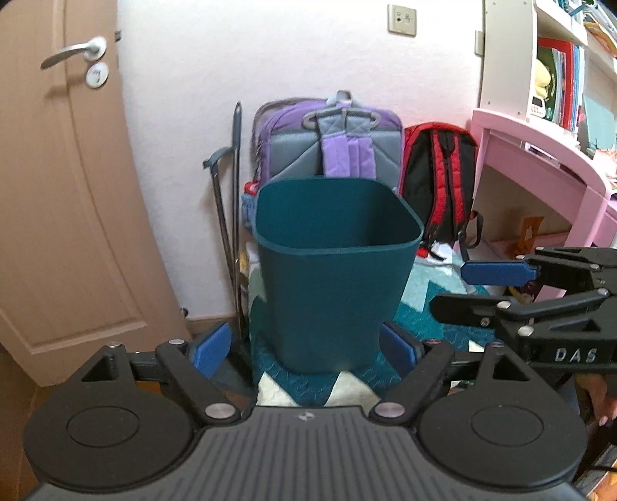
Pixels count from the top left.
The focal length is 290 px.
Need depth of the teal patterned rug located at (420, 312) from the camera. The camera is 62.2 cm from the teal patterned rug located at (420, 312).
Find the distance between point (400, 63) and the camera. About 60.9 cm from the camera.
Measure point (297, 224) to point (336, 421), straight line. ~48.8 cm
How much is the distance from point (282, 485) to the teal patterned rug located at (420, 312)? My estimate is 64.7 cm.
